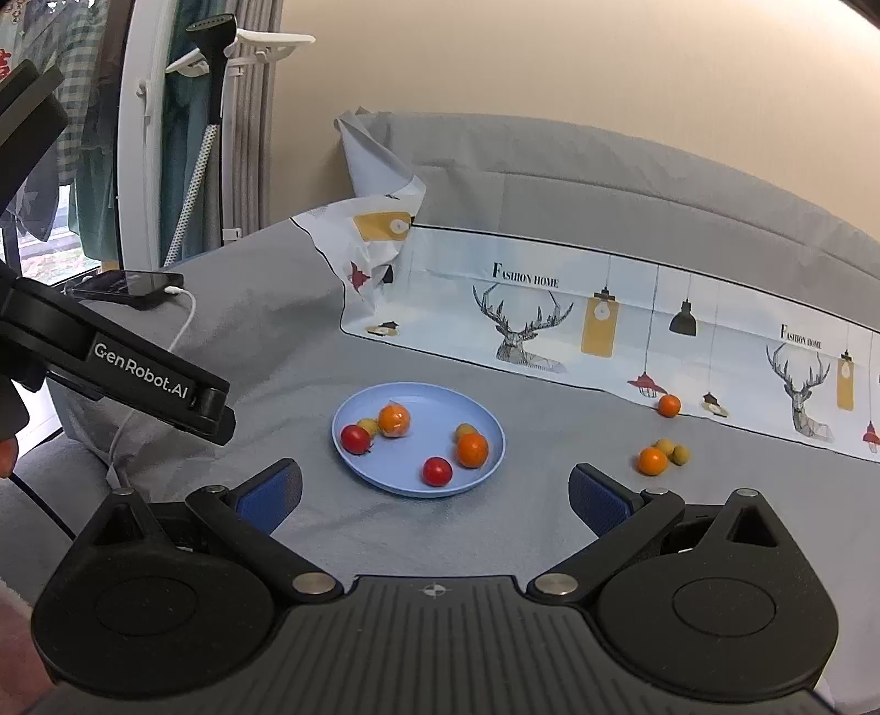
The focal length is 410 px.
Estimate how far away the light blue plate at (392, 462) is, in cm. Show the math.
Physical span ≈ 19.5 cm
Edges: (331, 428), (504, 451)
Span in the image = √((504 − 331)² + (451 − 428)²) = 175 px
Depth = focal length × physical span / span in the image = 410 × 19.5 / 175 = 45.7 cm
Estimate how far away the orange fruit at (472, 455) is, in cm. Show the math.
Physical span ≈ 3.9 cm
Edges: (472, 433), (472, 468)
Span in the image = 468 − 433 = 35 px
Depth = focal length × physical span / span in the image = 410 × 3.9 / 35 = 45.7 cm
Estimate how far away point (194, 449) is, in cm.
38.2
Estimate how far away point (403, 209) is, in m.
0.73
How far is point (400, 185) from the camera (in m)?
0.74
